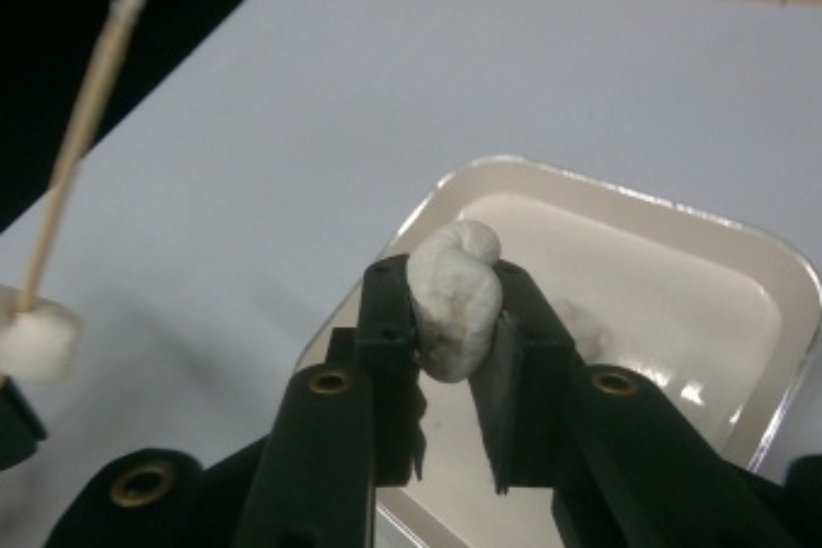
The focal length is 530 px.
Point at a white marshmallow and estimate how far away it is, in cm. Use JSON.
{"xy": [457, 297], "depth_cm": 9.0}
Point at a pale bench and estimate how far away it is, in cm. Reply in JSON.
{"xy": [241, 141], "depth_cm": 35.3}
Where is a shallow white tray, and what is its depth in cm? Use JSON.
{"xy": [774, 287], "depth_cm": 17.8}
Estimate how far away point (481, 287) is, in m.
0.09
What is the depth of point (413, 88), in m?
0.32
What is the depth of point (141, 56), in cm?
54.5
